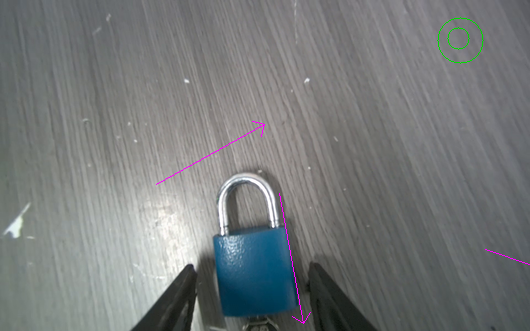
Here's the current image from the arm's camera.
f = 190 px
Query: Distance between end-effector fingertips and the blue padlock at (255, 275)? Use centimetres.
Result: 0.7
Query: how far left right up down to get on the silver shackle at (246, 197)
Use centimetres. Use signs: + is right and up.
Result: (-0.3, +2.6)
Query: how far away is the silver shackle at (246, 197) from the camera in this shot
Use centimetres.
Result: 10.4
